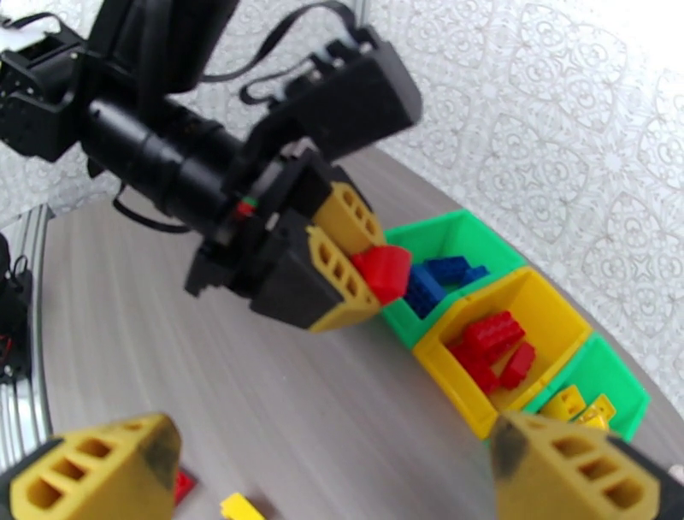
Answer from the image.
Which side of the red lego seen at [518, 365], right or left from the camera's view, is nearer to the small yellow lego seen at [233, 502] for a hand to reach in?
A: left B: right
A
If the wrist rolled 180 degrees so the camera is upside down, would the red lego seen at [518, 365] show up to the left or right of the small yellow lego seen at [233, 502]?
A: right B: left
B
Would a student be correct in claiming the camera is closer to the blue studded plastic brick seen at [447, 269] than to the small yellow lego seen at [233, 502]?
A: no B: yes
A
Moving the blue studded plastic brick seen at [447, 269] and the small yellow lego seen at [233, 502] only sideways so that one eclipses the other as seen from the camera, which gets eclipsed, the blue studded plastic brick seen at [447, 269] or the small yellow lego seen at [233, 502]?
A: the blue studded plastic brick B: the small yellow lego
A
